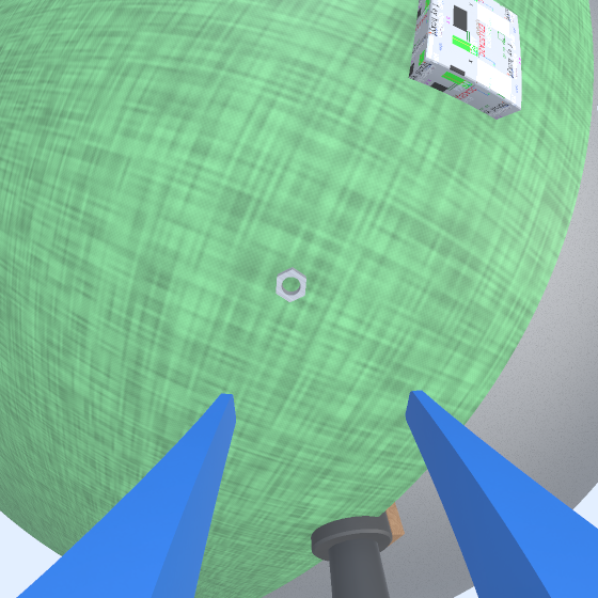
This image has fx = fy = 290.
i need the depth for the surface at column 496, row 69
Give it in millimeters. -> 101 mm
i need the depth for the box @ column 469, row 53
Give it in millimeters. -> 99 mm
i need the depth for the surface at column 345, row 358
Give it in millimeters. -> 178 mm
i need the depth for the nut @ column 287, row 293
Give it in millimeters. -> 161 mm
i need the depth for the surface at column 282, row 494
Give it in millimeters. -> 217 mm
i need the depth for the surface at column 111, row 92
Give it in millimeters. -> 126 mm
